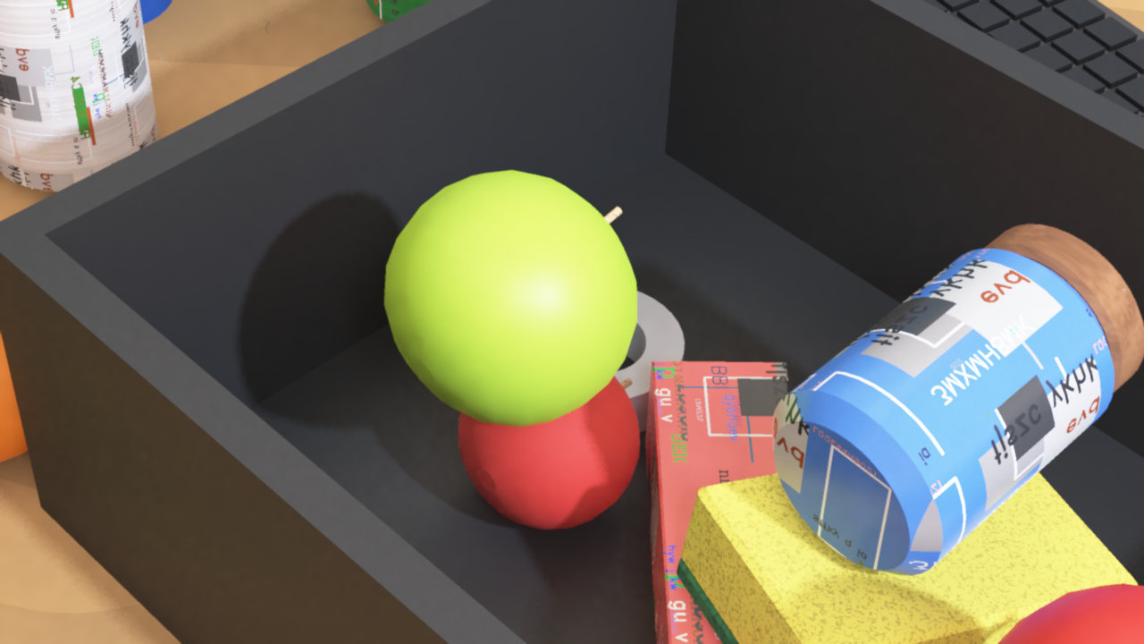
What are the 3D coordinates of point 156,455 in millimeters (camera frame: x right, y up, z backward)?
(-116, -37, -557)

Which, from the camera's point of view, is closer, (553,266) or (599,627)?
(553,266)

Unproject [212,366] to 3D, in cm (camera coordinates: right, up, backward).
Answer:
(-12.0, -1.5, -66.4)

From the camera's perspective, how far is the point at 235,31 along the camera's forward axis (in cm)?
85.8

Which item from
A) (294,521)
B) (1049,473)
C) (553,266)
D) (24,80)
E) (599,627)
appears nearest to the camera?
(294,521)

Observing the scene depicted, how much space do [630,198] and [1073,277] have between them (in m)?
0.259

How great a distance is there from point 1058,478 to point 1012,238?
0.463 ft

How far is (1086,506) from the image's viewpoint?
0.670 m

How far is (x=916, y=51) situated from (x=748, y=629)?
224 mm

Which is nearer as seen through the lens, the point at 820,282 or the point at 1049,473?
the point at 1049,473

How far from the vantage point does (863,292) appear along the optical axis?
2.442ft

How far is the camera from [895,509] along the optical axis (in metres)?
0.517

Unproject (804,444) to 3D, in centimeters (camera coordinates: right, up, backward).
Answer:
(6.2, -3.3, -53.4)

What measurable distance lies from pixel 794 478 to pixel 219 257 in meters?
0.206

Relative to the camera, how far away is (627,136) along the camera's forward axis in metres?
0.775

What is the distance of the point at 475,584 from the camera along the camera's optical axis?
0.637 meters

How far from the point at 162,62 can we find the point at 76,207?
267mm

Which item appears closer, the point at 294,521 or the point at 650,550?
the point at 294,521

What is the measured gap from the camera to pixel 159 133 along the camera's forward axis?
2.642 ft

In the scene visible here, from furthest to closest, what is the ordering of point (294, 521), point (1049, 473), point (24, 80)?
point (24, 80), point (1049, 473), point (294, 521)

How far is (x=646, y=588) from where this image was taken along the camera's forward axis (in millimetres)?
638

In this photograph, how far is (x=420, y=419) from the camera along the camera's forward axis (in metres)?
0.690

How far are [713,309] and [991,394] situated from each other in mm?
219
